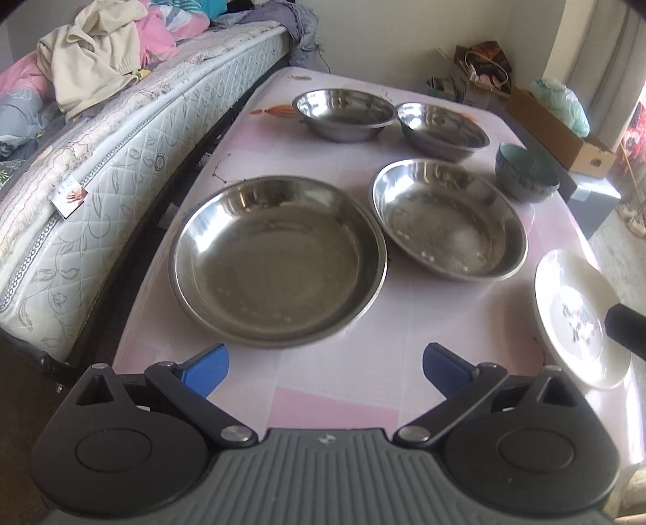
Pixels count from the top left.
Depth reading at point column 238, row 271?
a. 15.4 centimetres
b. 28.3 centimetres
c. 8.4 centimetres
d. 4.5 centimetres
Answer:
b.
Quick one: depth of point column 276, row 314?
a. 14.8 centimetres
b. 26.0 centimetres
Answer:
b.
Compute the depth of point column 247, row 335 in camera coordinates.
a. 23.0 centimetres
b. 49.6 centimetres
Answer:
a.
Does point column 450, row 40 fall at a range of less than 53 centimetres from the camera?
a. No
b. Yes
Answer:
a.
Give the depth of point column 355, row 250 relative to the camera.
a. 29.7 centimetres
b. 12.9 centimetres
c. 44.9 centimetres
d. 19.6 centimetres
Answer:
a.
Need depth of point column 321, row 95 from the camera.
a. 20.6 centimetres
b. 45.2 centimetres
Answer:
b.
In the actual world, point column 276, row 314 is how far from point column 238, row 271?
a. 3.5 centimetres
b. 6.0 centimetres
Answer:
b.
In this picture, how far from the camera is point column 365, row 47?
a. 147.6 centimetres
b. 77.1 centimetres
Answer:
a.
